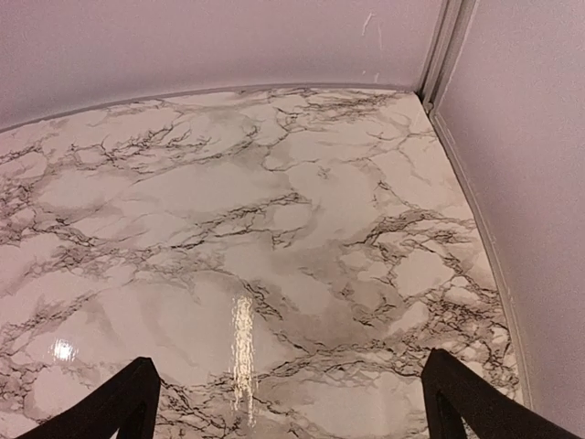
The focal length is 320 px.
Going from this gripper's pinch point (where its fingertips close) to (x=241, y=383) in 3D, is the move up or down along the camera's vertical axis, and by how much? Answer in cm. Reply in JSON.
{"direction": "down", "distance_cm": 6.8}

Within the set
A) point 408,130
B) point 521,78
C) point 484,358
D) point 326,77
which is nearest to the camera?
point 484,358

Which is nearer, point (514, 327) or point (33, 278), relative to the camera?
point (514, 327)

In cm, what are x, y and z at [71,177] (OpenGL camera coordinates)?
(-25.2, 4.6, -31.1)

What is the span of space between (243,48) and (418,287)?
13.64 inches

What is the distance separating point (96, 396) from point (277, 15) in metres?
0.401

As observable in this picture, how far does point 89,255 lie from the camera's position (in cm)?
25.8

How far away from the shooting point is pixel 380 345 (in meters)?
0.219

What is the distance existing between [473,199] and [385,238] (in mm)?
136

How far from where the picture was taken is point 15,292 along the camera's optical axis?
0.233 m

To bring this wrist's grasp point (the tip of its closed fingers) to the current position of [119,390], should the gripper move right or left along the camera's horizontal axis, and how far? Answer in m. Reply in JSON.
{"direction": "left", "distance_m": 0.047}

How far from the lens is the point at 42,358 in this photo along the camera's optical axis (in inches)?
7.92

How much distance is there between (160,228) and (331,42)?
1.012 feet

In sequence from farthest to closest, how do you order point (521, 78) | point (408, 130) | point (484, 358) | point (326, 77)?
point (326, 77)
point (408, 130)
point (521, 78)
point (484, 358)

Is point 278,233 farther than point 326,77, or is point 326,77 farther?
point 326,77

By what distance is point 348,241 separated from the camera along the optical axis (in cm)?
26.8

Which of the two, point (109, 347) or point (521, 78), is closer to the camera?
point (109, 347)

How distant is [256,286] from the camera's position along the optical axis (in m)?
0.246

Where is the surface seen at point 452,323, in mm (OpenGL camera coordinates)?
(137, -87, -225)

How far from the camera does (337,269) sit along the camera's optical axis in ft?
0.833

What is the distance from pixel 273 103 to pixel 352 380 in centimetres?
31.4

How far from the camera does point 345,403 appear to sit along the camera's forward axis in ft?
0.642

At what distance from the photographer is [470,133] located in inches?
13.34

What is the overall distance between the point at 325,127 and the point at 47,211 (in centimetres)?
33.5

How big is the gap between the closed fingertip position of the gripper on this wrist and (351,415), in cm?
13.9

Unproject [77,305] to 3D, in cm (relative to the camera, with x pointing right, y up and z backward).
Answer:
(-18.5, -7.8, -23.1)

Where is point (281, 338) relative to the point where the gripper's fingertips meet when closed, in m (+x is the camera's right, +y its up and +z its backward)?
(-0.005, -0.039, -0.129)
